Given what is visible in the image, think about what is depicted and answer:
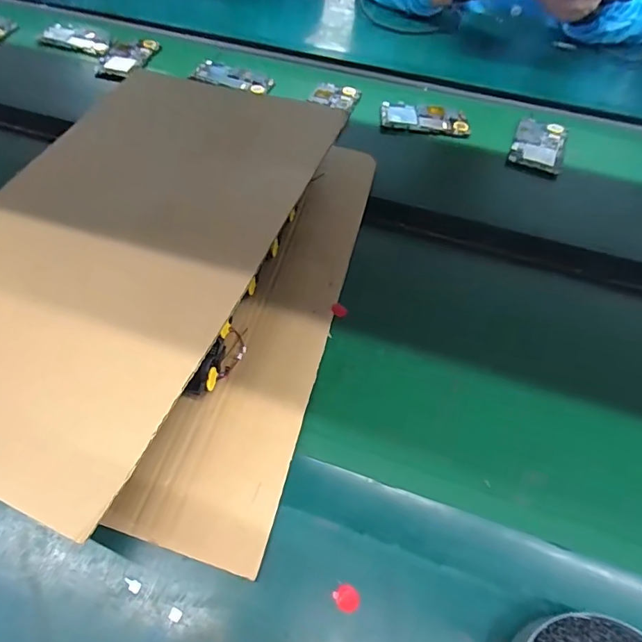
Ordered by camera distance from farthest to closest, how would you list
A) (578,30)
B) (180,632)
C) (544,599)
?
(578,30), (544,599), (180,632)

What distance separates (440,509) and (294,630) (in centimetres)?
13.6

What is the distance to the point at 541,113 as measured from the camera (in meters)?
0.72

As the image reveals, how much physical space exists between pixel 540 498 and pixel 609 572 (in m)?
0.06

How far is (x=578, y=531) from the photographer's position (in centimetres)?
36.6

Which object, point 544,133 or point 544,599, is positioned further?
point 544,133

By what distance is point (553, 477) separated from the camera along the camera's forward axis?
400mm

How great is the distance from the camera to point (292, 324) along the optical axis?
437mm

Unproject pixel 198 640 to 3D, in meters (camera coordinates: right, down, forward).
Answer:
(-0.081, 0.209, 0.279)

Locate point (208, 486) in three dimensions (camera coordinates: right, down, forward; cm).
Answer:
(-8.6, 12.4, 32.4)

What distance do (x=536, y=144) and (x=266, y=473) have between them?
0.59 metres

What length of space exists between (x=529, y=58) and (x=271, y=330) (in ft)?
2.54

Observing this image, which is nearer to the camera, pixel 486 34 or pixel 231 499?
pixel 231 499

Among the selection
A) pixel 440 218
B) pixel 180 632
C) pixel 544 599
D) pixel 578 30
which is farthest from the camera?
pixel 578 30

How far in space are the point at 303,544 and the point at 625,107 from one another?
1.02 metres

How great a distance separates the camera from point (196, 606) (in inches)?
11.31

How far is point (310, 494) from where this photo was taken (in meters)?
0.34

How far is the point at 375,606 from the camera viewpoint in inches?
12.18

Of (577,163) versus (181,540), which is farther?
(577,163)

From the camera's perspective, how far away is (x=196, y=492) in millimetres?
320

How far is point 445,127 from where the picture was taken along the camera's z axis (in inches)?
26.57

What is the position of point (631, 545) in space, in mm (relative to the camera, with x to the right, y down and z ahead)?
(222, 166, 367)

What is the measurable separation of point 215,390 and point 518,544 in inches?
9.95
